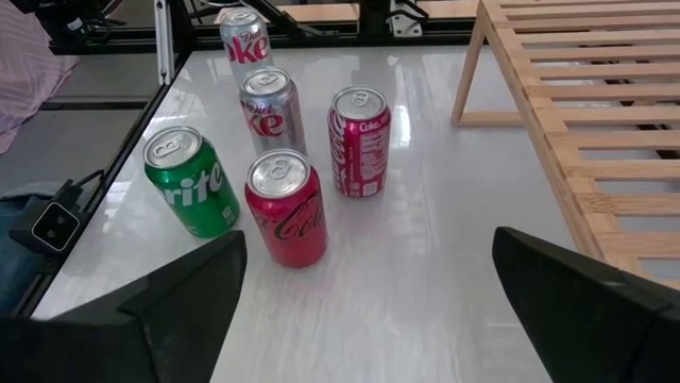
If the image is read out row by row starting from the top, is the red Coca-Cola can seen at <284, 201> reached before the silver can seen at <270, 101>? Answer in JSON. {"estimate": "no"}
Is the claim 'the green can seen at <183, 168> is not on the right side of the photo' correct? Answer in JSON. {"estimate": "yes"}
